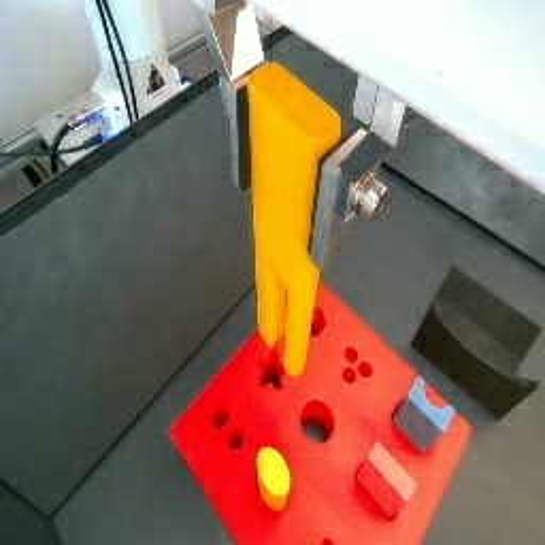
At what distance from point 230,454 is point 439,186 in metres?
0.48

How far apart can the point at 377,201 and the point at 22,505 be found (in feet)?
1.35

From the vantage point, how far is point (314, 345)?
1.309ft

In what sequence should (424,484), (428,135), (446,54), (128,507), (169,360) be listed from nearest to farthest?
1. (446,54)
2. (424,484)
3. (128,507)
4. (169,360)
5. (428,135)

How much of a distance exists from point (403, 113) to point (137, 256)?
366mm

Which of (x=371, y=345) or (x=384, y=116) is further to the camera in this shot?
(x=371, y=345)

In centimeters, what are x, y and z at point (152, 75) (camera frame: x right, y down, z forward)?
(-18.5, -24.2, 53.6)

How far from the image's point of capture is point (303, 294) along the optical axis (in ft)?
0.57

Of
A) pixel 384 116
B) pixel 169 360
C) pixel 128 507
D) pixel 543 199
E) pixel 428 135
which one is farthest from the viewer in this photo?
pixel 428 135

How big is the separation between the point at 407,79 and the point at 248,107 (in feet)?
0.24

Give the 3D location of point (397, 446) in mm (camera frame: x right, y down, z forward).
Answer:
(136, 133, 344)

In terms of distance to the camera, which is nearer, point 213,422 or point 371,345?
point 213,422

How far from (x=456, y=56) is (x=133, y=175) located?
39.3 cm

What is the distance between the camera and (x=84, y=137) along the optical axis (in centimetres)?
60.5

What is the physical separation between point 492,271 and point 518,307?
0.05m

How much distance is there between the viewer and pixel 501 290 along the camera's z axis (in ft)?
1.62

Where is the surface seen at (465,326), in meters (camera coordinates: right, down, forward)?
(0.275, 0.054, 0.458)

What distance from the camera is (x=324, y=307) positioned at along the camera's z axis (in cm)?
42.5

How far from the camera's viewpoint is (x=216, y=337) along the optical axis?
1.516 feet

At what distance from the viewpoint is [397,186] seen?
1.985 ft

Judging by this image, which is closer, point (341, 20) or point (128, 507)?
point (341, 20)

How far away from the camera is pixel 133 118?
537 mm

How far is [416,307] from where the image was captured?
1.584ft
